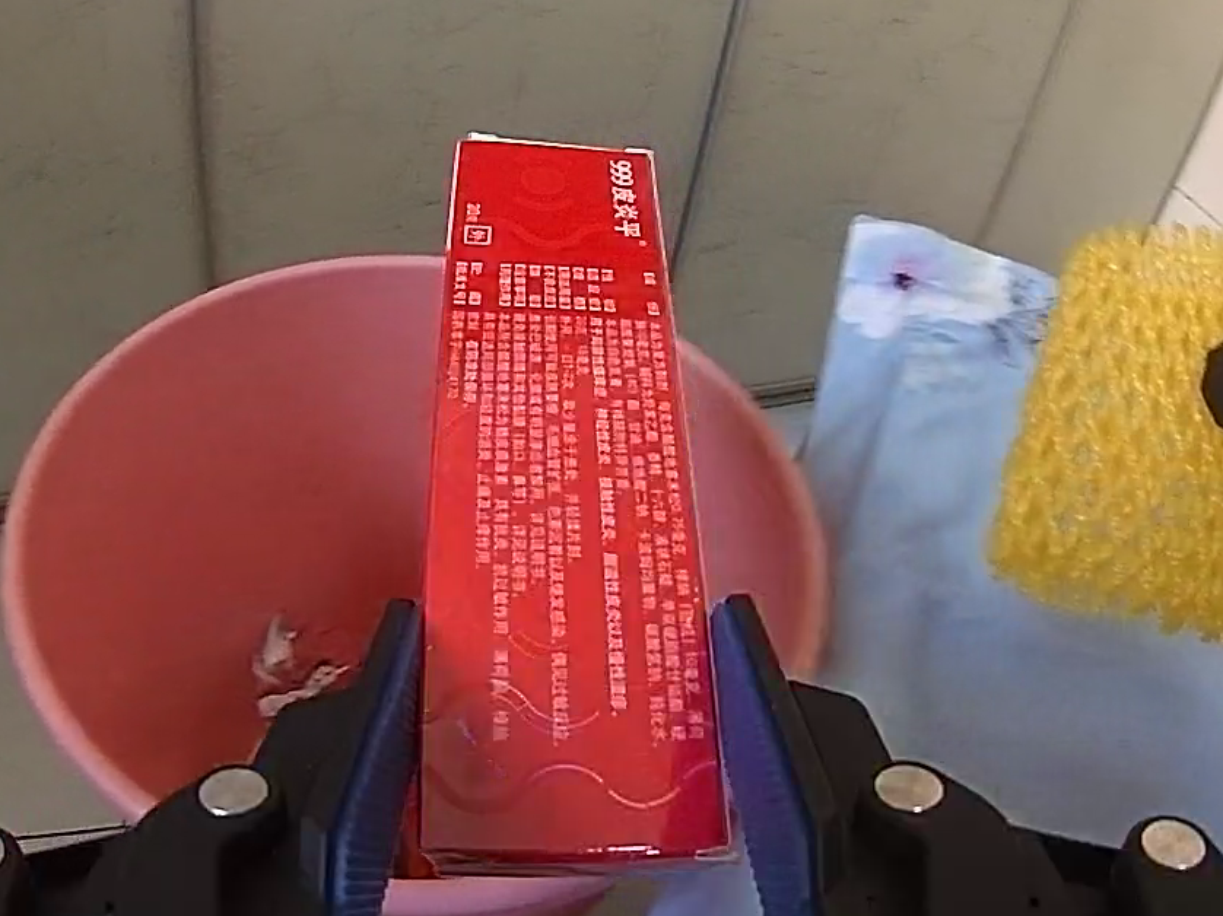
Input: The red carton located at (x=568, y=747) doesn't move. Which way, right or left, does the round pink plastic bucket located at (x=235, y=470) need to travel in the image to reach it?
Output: right
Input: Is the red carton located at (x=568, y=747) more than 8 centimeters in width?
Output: no
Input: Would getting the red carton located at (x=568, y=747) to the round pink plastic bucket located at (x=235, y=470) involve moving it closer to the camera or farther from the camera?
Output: farther
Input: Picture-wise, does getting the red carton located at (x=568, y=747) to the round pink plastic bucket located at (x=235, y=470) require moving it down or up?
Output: up
